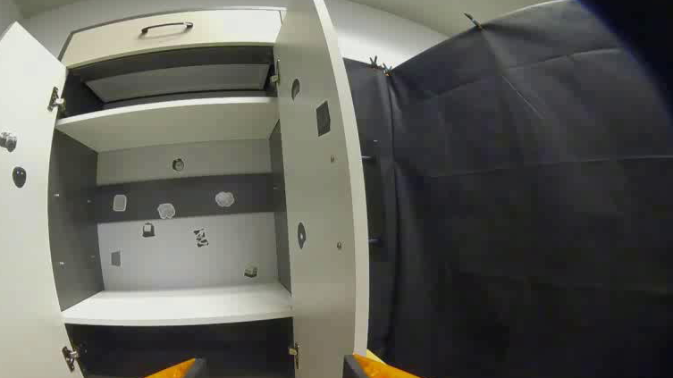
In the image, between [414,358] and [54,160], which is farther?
[414,358]

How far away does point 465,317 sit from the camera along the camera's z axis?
2.922 ft

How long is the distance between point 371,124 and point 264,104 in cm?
75.1

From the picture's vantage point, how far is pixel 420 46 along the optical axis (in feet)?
5.230

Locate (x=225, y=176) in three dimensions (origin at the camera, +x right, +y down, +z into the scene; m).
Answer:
(-0.296, -0.044, 0.731)

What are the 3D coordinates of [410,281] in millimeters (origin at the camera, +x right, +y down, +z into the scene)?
(330, 424, 1121)

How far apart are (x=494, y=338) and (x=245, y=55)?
3.962 ft

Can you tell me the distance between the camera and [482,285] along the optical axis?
870 millimetres

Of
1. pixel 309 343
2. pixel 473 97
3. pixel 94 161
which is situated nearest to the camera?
pixel 309 343

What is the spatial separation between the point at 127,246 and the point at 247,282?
35.0 centimetres

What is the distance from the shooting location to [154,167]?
2.124 feet

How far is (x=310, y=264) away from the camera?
1.208 feet

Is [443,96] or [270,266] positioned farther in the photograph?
[443,96]

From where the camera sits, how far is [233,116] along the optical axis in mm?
585

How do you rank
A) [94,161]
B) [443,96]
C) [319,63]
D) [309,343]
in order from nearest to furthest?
1. [319,63]
2. [309,343]
3. [94,161]
4. [443,96]

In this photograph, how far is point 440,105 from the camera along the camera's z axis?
1099mm

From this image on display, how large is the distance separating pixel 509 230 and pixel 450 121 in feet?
1.679

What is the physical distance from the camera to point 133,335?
1.744 feet

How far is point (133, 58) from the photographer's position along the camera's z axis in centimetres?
44.1

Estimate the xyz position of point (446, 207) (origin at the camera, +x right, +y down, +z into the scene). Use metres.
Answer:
(0.430, 0.066, 1.049)

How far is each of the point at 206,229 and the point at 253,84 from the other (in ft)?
1.572

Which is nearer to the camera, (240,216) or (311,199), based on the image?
(311,199)

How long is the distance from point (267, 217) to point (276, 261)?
13.9 centimetres
